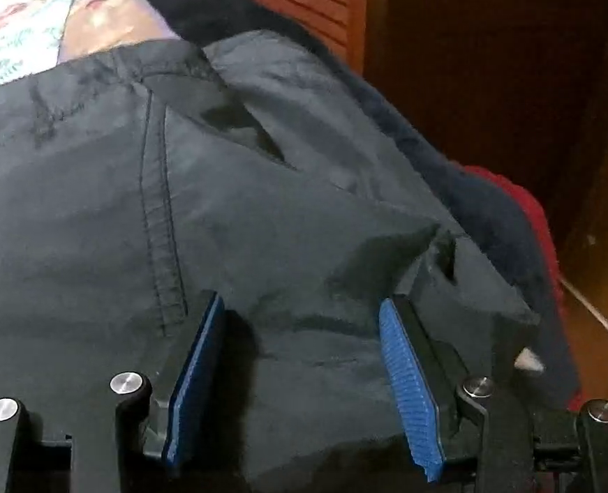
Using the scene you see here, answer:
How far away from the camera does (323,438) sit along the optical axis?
9.1 cm

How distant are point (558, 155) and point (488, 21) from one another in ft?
1.348

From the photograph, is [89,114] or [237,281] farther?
[89,114]

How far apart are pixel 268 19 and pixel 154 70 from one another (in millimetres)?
277

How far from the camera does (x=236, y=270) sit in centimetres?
12.3

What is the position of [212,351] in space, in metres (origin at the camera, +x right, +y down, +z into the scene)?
(-0.021, 0.024, 0.096)

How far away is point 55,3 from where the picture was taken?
70.7 centimetres

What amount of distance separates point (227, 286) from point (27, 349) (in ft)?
0.225

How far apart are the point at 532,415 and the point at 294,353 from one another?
0.199 feet

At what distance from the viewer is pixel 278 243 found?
0.125 meters

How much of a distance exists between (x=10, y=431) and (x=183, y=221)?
89 millimetres

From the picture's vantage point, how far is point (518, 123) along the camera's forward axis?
567 millimetres

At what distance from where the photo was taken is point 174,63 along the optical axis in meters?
0.192

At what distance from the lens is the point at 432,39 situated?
1.287 ft

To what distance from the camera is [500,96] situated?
1.660ft

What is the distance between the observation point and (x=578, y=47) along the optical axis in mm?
521

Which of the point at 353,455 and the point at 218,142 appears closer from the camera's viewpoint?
the point at 353,455

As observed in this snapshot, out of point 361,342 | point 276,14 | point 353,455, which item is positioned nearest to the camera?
point 353,455

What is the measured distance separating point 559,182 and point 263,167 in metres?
0.830

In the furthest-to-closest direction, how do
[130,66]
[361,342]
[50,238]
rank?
[130,66]
[50,238]
[361,342]

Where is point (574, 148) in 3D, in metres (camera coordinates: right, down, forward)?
(0.536, -0.178, 0.710)

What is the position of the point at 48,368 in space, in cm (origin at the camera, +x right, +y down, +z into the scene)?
(-7.6, 3.9, 10.9)

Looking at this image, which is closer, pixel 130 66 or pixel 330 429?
pixel 330 429
